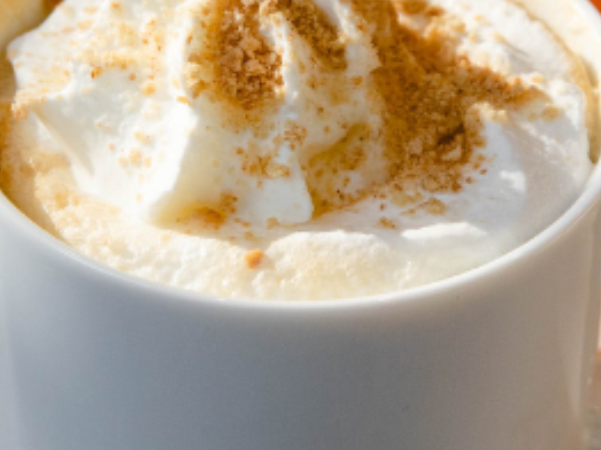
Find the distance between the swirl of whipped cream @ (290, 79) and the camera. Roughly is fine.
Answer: 244 mm
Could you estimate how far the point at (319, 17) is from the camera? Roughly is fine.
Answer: 253 mm
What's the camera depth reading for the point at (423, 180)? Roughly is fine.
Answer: 242 mm
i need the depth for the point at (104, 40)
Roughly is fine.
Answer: 253 mm
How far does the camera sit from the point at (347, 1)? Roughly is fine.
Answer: 256 mm
